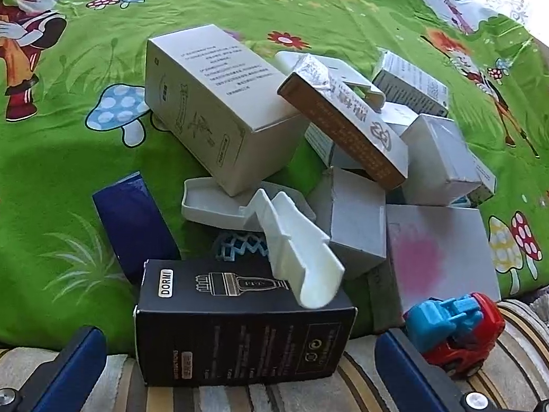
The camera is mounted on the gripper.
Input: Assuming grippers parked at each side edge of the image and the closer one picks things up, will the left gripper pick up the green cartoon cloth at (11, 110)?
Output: yes
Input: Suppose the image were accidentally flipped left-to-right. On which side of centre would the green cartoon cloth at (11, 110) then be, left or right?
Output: right
